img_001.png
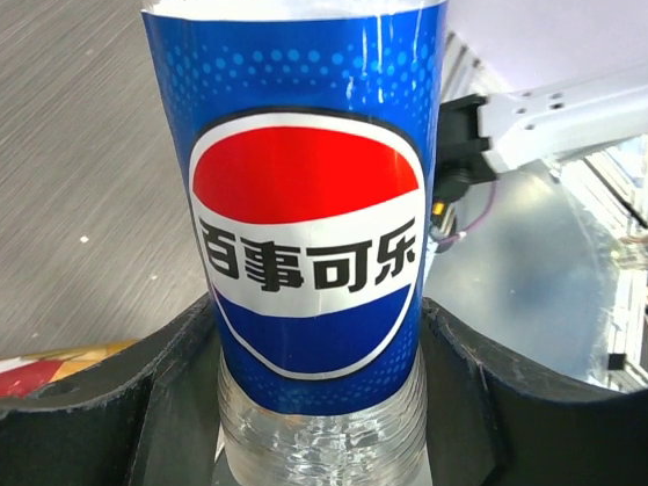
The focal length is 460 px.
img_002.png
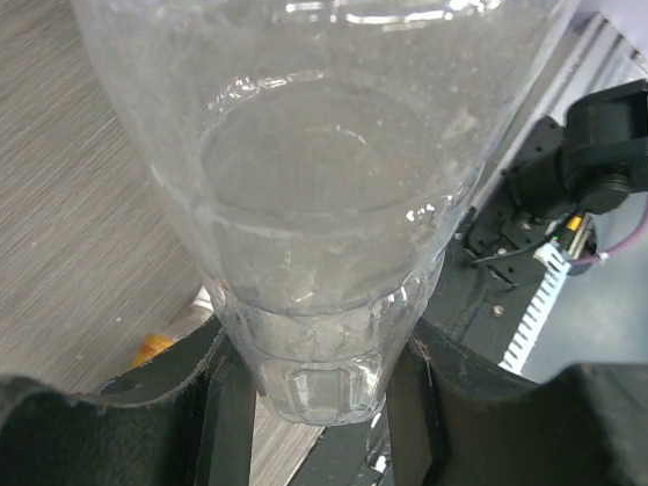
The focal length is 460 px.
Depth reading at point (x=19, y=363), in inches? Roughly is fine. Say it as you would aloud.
Twelve inches
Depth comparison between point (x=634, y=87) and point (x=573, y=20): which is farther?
Point (x=573, y=20)
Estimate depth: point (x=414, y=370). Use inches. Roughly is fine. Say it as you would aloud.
Three inches
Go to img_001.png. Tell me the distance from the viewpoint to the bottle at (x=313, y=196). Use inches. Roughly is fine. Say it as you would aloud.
Three inches
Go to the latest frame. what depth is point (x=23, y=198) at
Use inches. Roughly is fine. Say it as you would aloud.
Thirteen inches
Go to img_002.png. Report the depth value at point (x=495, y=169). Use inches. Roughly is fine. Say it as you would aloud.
Nineteen inches
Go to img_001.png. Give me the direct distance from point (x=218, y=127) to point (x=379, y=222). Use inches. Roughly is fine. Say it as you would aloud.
One inch
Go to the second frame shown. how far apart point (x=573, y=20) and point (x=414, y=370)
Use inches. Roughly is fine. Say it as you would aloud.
Twenty-seven inches
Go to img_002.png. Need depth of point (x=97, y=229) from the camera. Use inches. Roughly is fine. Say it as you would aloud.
Thirteen inches
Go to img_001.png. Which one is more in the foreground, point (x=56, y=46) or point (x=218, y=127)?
Point (x=218, y=127)
